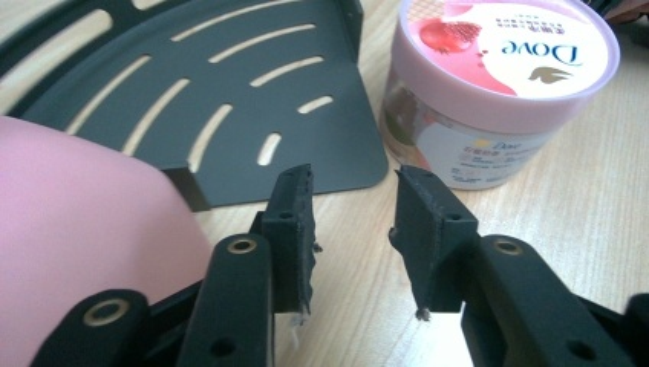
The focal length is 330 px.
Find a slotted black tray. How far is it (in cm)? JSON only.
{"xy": [329, 136], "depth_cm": 20.2}
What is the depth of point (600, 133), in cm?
21.2
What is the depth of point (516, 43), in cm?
14.4
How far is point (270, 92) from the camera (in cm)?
22.2
